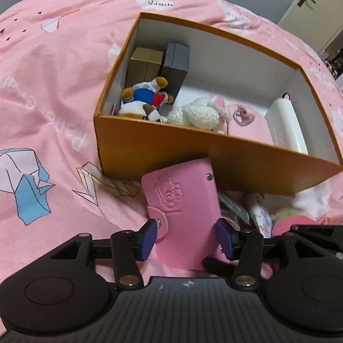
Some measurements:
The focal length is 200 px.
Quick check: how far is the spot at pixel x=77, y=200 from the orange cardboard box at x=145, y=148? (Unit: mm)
approx. 84 millimeters
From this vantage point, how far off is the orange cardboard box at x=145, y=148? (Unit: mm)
approx. 173 millimeters
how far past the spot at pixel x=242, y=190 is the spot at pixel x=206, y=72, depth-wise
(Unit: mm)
approx. 56 millimeters
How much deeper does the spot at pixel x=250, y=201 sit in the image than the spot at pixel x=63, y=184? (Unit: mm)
approx. 71 millimeters
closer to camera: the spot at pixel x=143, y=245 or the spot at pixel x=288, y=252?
the spot at pixel x=288, y=252
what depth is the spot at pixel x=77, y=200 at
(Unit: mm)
approx. 176 millimeters
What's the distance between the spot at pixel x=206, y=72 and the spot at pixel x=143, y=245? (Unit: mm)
approx. 321 millimeters
